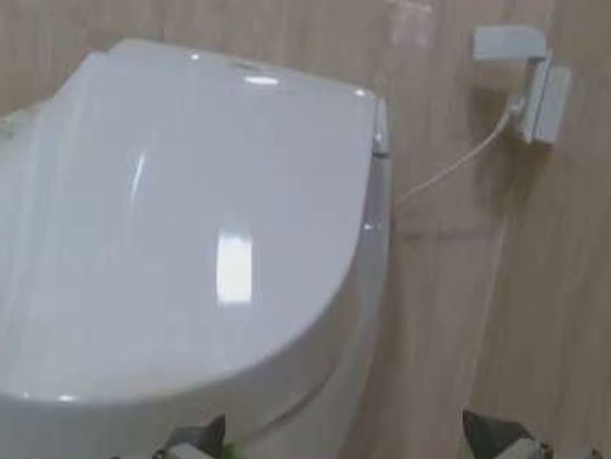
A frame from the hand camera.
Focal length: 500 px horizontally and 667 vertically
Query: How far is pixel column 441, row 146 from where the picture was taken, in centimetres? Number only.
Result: 94.9
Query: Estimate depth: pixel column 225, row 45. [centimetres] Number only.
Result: 97.7
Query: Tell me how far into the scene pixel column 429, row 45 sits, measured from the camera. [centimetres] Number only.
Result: 92.1
